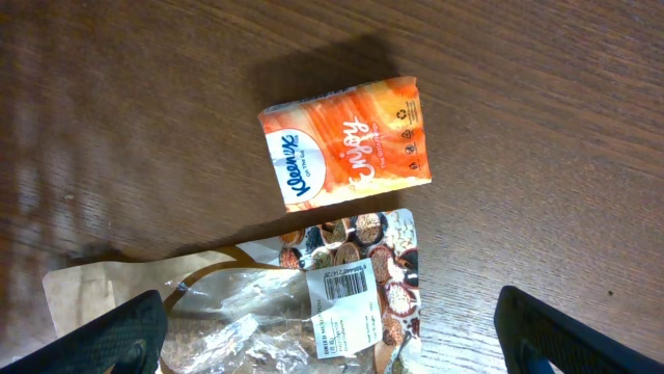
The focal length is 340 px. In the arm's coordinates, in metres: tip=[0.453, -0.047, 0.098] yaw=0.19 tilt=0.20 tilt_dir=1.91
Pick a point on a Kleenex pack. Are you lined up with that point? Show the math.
Kleenex pack: at (348, 145)
Spot straight below the gripper: (336, 200)
Gap right in the picture ≈ 0.005 m
Gap up in the picture ≈ 0.036 m
Picture right, in the arm's axes = (cos(yaw), sin(yaw)) = (cos(0.19), sin(0.19)) = (0.982, 0.189)
Picture up, in the arm's axes = (-sin(yaw), cos(yaw)) = (-0.189, 0.982)
Move = gap right × picture right + gap up × picture up = 0.005 × (0.982, 0.189) + 0.036 × (-0.189, 0.982) = (-0.002, 0.036) m
New position = tip + move = (0.453, -0.047) + (-0.002, 0.036) = (0.451, -0.011) m
Distance to move = √((-0.002)² + 0.036²) = 0.036 m
Lined up (within 0.02 m)? 0.036 ≥ 0.02, so no
